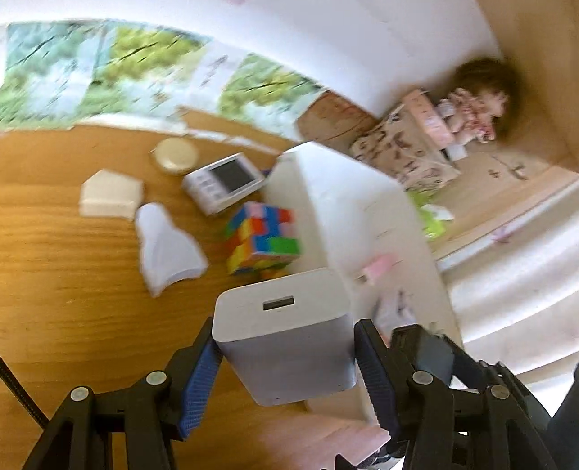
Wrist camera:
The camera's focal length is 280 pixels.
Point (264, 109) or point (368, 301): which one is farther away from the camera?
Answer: Point (264, 109).
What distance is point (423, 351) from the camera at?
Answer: 12.8 cm.
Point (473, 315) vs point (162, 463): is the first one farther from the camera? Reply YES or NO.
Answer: YES.
